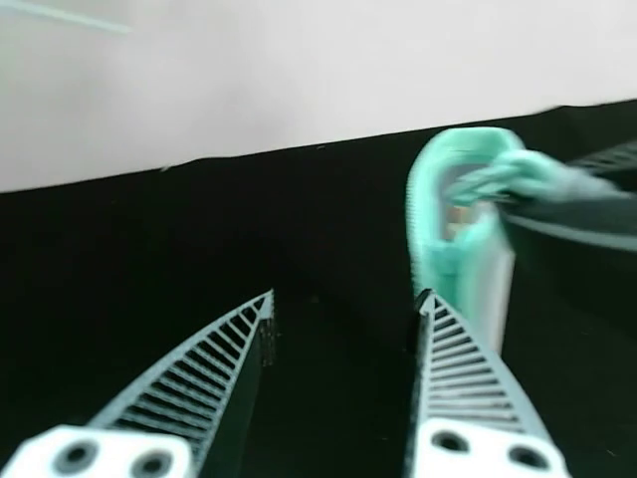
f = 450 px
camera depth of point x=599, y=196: 11.3 centimetres
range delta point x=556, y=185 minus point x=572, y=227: 2.4 centimetres
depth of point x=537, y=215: 11.7 centimetres
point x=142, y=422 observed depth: 8.7 centimetres
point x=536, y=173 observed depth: 12.7 centimetres
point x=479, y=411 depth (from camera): 8.7 centimetres
